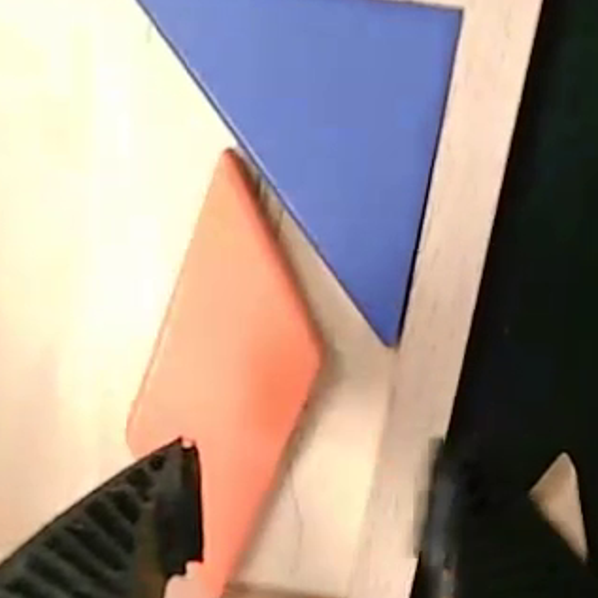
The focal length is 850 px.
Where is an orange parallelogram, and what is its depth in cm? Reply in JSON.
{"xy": [232, 370], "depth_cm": 15.1}
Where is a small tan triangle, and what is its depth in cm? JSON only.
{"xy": [557, 495], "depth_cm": 15.3}
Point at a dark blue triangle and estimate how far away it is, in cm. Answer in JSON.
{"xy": [325, 87], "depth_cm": 13.5}
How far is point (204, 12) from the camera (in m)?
0.132
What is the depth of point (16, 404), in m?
0.164
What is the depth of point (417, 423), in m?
0.151
